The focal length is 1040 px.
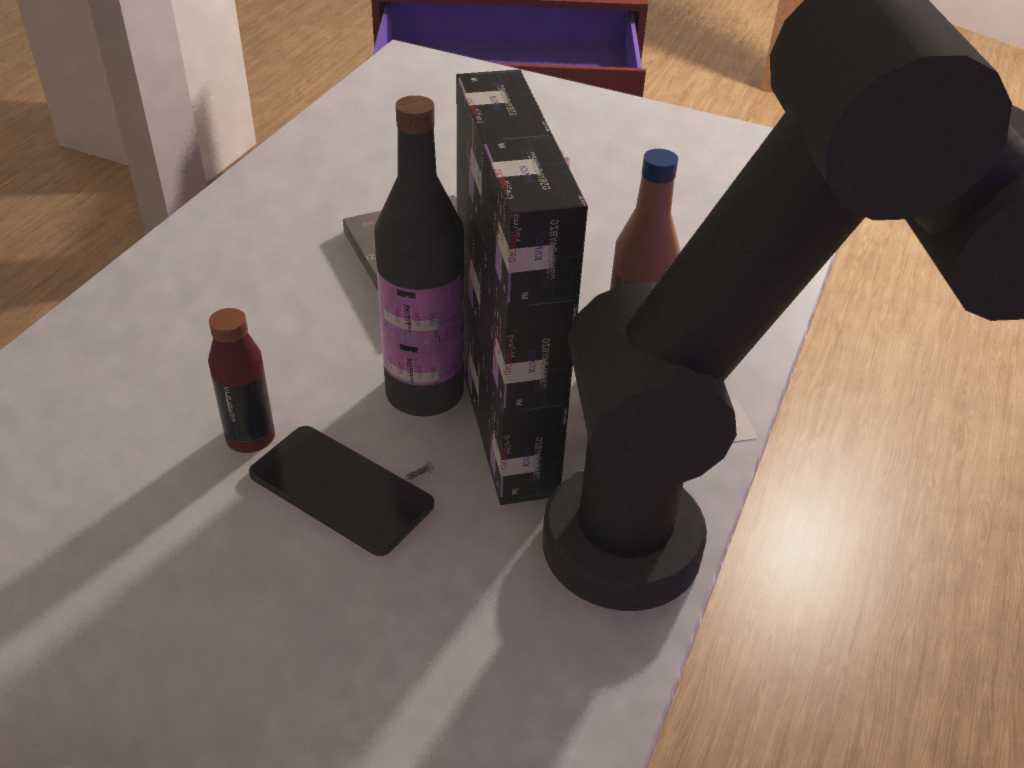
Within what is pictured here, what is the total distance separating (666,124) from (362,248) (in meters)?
0.502

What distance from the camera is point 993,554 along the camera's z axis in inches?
73.97

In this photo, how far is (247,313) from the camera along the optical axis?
3.548 feet

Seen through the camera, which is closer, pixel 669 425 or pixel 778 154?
pixel 778 154

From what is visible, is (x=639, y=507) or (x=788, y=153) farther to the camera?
(x=639, y=507)

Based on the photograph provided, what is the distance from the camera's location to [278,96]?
3.065 metres

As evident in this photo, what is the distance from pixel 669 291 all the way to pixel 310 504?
14.96 inches

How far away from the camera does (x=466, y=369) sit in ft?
3.273

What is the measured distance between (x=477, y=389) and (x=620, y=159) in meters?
0.519

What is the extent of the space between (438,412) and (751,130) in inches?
27.05

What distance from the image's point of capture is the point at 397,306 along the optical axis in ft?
2.931

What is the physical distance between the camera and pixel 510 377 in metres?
0.798

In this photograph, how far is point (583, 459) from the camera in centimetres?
94.3

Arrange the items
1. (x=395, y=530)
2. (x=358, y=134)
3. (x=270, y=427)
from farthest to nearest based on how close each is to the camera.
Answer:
1. (x=358, y=134)
2. (x=270, y=427)
3. (x=395, y=530)

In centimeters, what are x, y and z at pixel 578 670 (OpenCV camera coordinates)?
(5.0, 21.6, 78.2)

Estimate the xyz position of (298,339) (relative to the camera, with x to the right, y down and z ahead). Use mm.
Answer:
(-217, -45, 1053)

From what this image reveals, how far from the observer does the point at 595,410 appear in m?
0.695
